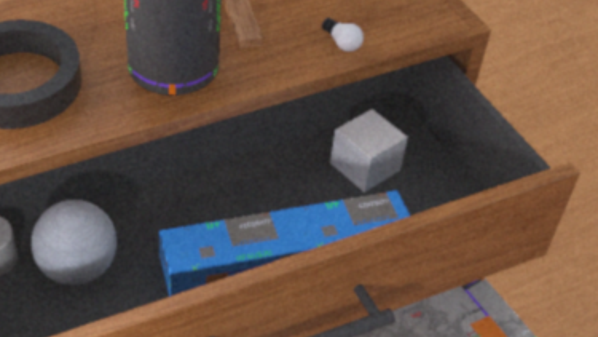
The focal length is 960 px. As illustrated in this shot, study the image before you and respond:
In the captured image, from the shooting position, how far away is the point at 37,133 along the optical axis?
2.317ft

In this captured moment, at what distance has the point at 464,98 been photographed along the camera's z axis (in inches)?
33.10

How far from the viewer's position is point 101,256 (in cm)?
72.3

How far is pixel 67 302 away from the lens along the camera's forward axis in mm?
744

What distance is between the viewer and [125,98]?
29.14 inches

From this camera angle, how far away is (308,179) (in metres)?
0.85

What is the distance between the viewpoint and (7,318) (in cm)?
72.8

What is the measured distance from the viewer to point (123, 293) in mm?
755
